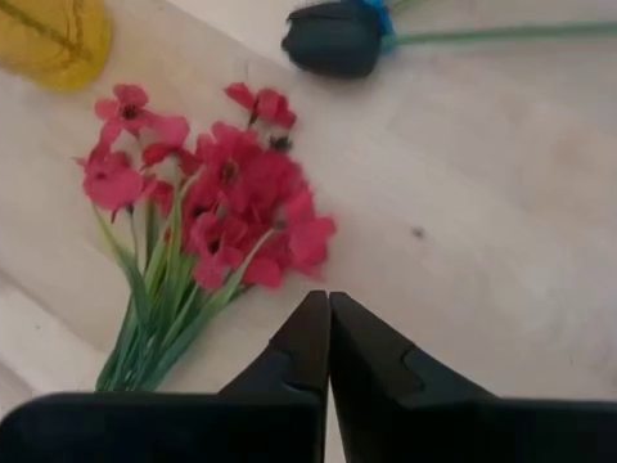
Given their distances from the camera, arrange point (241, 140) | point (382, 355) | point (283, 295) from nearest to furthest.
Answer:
1. point (382, 355)
2. point (241, 140)
3. point (283, 295)

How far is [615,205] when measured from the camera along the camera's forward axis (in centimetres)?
19.2

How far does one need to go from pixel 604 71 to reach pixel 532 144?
0.044m

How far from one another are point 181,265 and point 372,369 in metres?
0.152

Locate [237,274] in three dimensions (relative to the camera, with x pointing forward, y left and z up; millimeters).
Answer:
(186, 32, -19)

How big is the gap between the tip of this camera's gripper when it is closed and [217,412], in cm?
7.7

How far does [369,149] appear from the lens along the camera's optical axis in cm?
21.1

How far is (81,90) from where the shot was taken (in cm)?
23.9

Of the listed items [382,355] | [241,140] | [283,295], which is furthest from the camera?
[283,295]

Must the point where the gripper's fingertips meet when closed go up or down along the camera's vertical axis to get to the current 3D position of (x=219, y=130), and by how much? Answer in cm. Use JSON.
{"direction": "up", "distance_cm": 6.6}

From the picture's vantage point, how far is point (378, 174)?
0.210m

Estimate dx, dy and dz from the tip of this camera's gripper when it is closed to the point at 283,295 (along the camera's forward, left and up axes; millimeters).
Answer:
(108, 19, -14)

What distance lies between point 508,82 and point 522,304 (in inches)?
4.13

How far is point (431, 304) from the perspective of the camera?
8.09 inches

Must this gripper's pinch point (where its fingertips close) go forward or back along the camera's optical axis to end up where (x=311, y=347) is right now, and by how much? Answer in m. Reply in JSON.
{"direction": "back", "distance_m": 0.038}

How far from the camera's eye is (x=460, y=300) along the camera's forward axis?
0.203 m

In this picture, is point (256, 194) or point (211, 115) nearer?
point (256, 194)

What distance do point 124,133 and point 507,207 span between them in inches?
8.13

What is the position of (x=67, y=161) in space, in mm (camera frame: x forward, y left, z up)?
(240, 144, 42)

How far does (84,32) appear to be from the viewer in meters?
0.216

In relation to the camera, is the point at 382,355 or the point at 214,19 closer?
the point at 382,355

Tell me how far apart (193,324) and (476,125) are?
16.8 cm

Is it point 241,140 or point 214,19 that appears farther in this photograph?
point 214,19

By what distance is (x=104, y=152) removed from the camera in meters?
0.224

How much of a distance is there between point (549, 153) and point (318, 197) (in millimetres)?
110

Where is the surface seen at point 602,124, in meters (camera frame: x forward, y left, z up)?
(0.193, -0.134, 0.049)

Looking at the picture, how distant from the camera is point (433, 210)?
20.6cm
